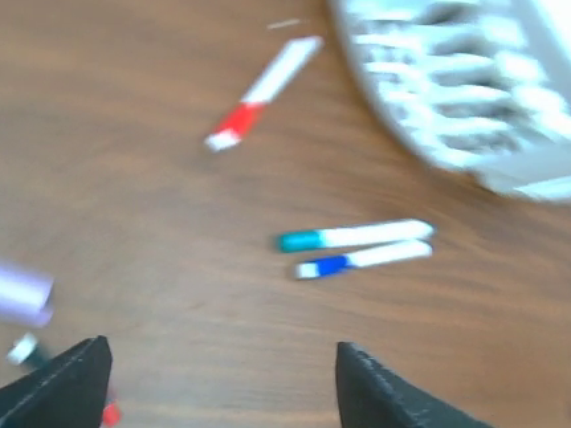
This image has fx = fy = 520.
What is the forward (approach-axis) distance from the jaw tips to the teal cap @ (308, 240) (m)?
=> 0.153 meters
Sideways, where's the teal cap @ (308, 240) compared to the fingertips (m)?
=> 0.047 meters to the right
